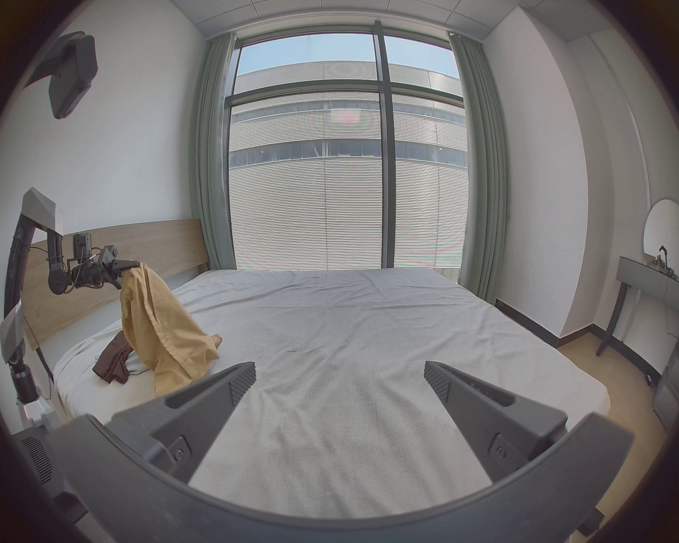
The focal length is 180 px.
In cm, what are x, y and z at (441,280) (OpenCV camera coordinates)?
(69.4, 5.8, 114.0)

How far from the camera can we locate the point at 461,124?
1196 millimetres

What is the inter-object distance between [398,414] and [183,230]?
171.3 cm

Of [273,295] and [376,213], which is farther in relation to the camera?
[376,213]

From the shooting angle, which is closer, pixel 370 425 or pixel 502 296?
pixel 370 425

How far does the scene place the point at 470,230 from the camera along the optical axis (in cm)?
131.8

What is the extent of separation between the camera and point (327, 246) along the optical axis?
1.568 metres

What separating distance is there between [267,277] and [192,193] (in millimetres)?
1070

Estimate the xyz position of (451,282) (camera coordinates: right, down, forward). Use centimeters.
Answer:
(73.1, 7.2, 108.4)

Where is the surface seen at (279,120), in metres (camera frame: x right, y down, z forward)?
(-0.534, -1.348, 1.303)

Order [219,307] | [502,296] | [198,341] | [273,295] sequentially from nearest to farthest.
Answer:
1. [198,341]
2. [219,307]
3. [273,295]
4. [502,296]

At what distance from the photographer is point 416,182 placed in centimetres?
135.3

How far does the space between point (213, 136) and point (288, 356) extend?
1.762 m

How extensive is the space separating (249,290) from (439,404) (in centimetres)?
104.7

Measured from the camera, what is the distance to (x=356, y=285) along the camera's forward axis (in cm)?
109.0

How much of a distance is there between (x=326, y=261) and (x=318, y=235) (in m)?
0.236

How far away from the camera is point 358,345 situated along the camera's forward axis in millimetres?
554

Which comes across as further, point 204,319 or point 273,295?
point 273,295

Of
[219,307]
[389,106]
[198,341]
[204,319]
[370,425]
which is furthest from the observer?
[389,106]

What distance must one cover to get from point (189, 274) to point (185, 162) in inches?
38.98

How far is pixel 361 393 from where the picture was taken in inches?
14.66

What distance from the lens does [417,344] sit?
0.533 metres

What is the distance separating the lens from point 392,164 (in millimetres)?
1285
